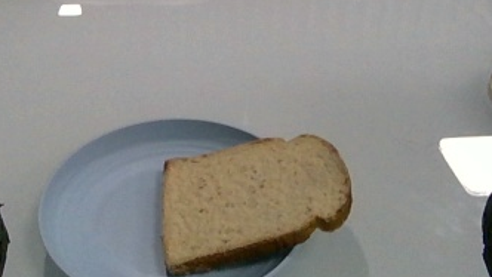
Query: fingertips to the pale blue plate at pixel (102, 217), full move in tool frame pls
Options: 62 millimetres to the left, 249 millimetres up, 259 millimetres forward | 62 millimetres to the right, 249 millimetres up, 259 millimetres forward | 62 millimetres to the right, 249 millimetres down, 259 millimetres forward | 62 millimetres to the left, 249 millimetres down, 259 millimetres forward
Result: 62 millimetres to the left, 249 millimetres down, 259 millimetres forward
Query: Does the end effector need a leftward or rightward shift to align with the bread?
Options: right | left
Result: right
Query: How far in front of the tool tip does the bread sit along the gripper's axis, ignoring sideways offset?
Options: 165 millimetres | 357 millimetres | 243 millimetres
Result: 243 millimetres
